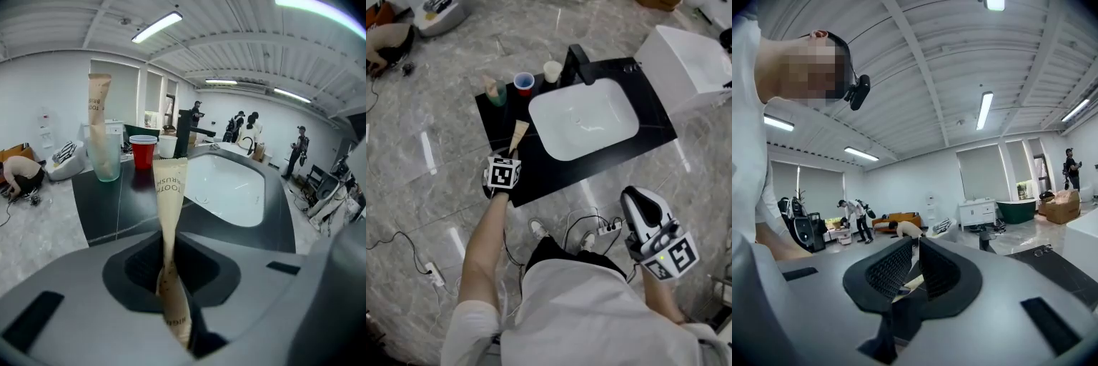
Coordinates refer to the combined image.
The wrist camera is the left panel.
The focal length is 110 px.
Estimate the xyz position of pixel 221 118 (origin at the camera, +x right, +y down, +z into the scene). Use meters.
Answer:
(1.838, -2.971, 4.498)

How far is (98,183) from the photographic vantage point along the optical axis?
8.32 inches

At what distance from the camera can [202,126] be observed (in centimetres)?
514.6

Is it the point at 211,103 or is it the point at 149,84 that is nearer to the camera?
the point at 149,84

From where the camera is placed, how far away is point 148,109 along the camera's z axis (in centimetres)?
318.4

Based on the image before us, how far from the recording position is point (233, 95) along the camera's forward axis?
3757mm

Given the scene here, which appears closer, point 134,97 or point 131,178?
point 131,178

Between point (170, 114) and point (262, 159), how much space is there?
164.16 inches

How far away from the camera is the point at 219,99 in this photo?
13.578 ft

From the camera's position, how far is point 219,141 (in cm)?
448.3

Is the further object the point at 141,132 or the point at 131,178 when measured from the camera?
the point at 141,132

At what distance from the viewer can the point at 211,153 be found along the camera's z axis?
59.7 centimetres

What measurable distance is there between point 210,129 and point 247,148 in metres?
3.342

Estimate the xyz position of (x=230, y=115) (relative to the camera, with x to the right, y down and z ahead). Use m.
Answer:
(2.184, -2.967, 4.211)

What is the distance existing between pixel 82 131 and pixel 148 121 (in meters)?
2.292

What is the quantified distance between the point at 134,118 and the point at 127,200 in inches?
145.75

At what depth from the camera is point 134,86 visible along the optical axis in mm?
2343
